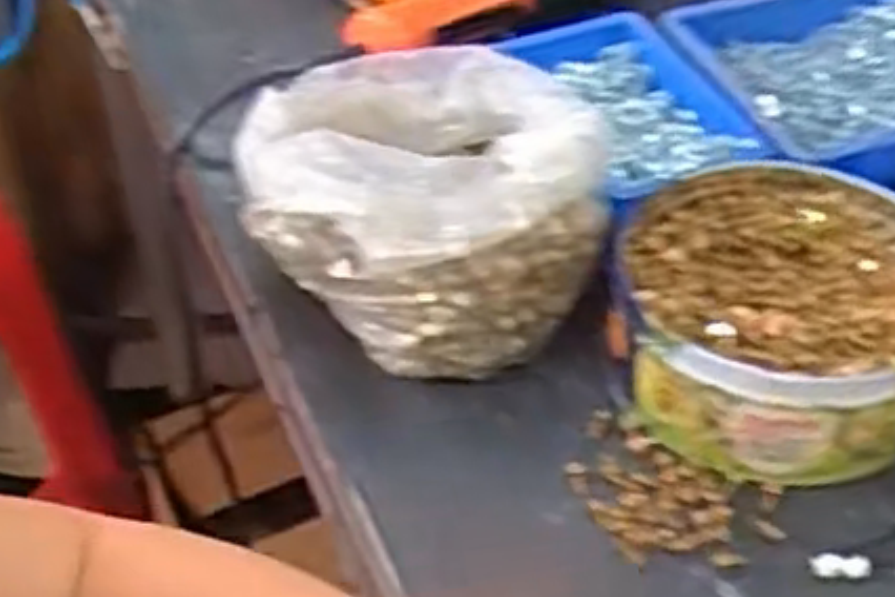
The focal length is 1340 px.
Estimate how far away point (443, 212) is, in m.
0.570
